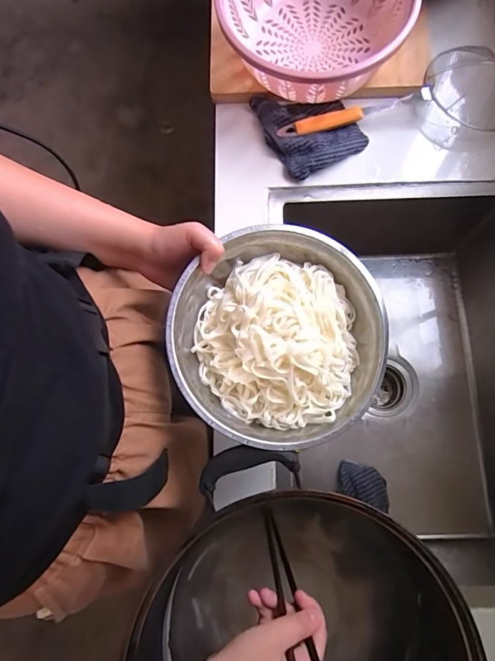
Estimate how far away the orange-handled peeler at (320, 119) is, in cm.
66.7
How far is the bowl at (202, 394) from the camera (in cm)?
43.3
